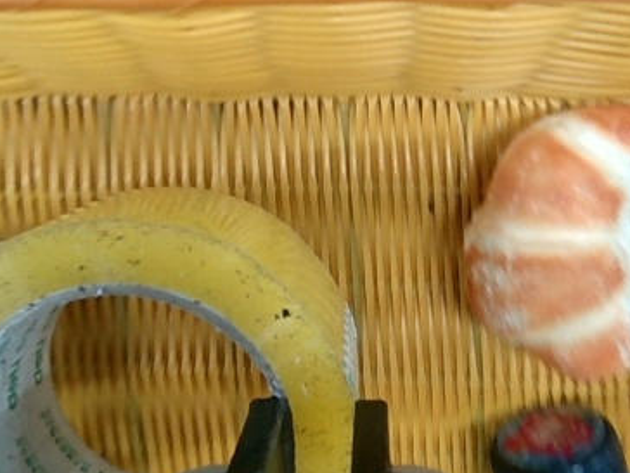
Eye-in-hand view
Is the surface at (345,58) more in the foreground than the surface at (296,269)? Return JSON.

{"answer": false}

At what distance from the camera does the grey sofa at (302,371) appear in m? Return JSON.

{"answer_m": null}

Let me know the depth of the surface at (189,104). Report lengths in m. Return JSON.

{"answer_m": 0.247}

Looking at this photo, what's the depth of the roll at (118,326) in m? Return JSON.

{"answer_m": 0.270}

